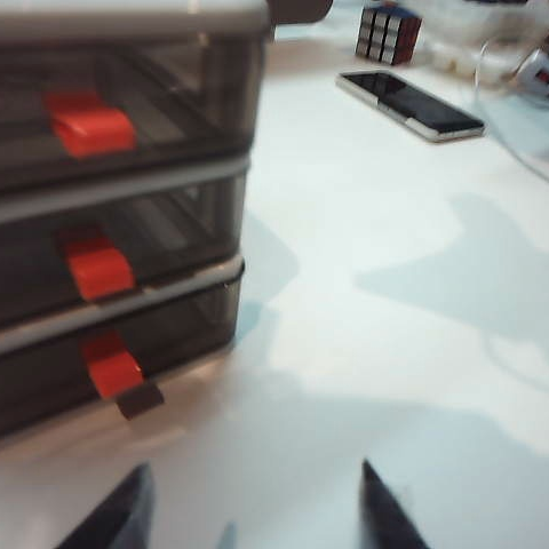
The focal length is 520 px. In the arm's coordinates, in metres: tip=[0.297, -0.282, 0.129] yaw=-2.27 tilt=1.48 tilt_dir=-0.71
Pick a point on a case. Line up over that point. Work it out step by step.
Case: at (1, 382)
Spot straight below the gripper: below the picture
Error right in the picture ~ -0.091 m
Error up in the picture ~ 0.071 m
Picture right, in the arm's axes = (cos(yaw), sin(yaw)) = (cos(-2.27), sin(-2.27)) = (-0.644, -0.765)
Picture up, in the arm's axes = (-sin(yaw), cos(yaw)) = (0.765, -0.644)
Move = error right * picture right + error up * picture up = -0.091 * (-0.644, -0.765) + 0.071 * (0.765, -0.644) = (0.113, 0.024) m
Target = tip + move = (0.297, -0.282) + (0.113, 0.024) = (0.410, -0.258) m
Distance to move = sqrt(0.113**2 + 0.024**2) = 0.116 m
Already lined up (within 0.02 m)? 0.116 >= 0.02, so no
